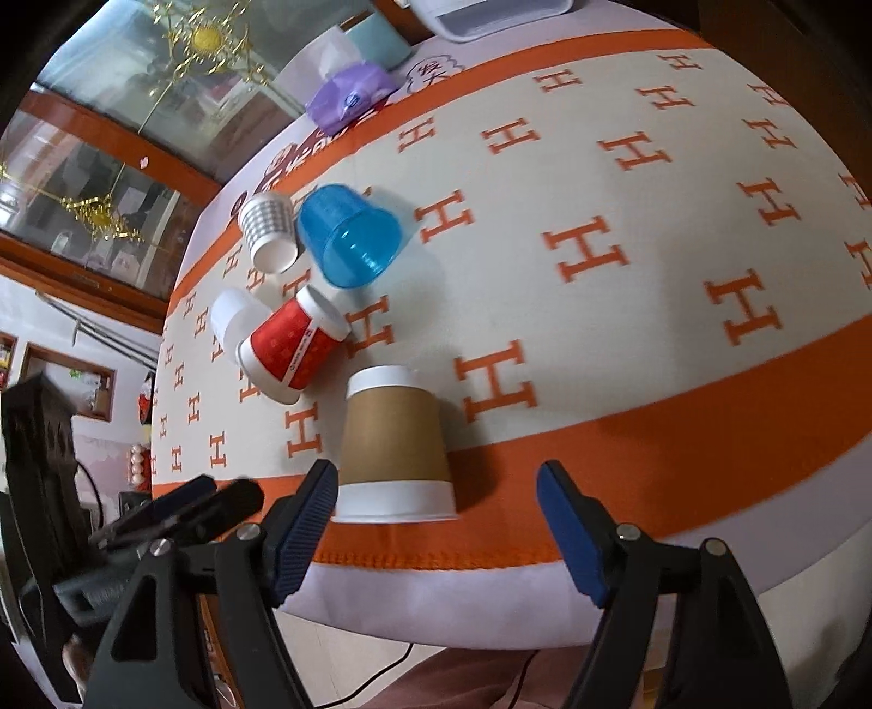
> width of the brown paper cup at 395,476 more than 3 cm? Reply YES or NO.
YES
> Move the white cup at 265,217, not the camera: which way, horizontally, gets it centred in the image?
right
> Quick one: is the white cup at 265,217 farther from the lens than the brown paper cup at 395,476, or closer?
farther
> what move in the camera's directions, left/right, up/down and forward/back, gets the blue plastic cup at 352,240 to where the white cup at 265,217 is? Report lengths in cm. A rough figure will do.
13 to the left / 7 up / 7 forward
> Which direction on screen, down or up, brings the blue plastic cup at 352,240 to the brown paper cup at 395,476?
down
